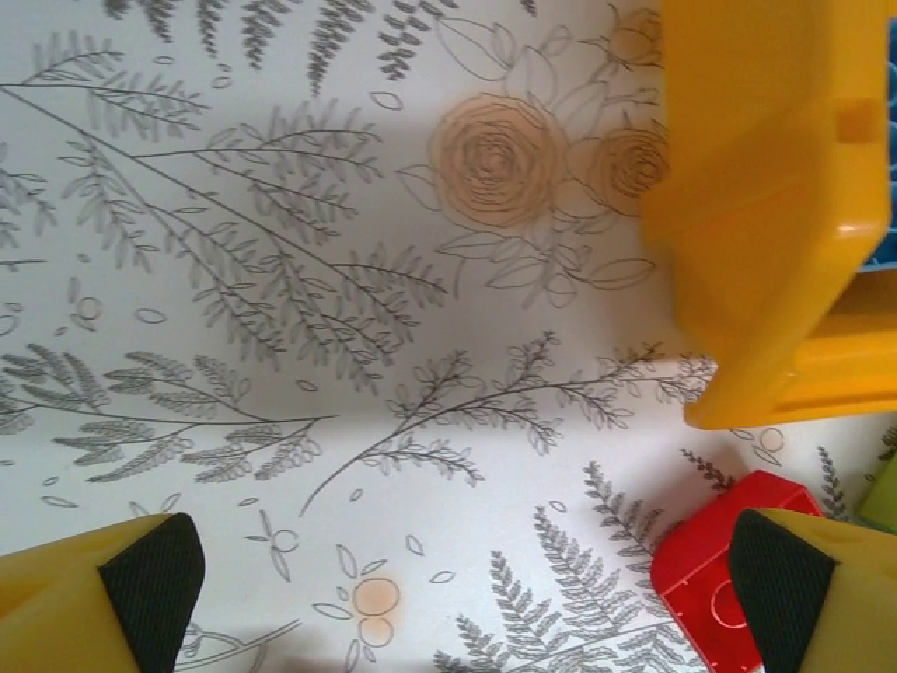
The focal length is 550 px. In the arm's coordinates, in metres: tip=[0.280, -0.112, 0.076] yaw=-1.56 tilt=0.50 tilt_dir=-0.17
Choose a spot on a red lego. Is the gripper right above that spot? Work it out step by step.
Red lego: pixel (690, 568)
Where the gripper would land: (441, 466)
Gap right in the picture ≈ 0.062 m
Gap up in the picture ≈ -0.024 m
Picture right, in the arm's axes = (cos(yaw), sin(yaw)) = (cos(-1.56), sin(-1.56)) = (0.011, -1.000)
Picture up, in the arm's axes = (-sin(yaw), cos(yaw)) = (1.000, 0.011)
Move = gap right × picture right + gap up × picture up = 0.062 × (0.011, -1.000) + (-0.024) × (1.000, 0.011) = (-0.023, -0.062) m
New position = tip + move = (0.280, -0.112) + (-0.023, -0.062) = (0.257, -0.174) m
Length of the move = √((-0.023)² + (-0.062)²) = 0.066 m
Lined up (within 0.02 m)? 0.066 ≥ 0.02, so no
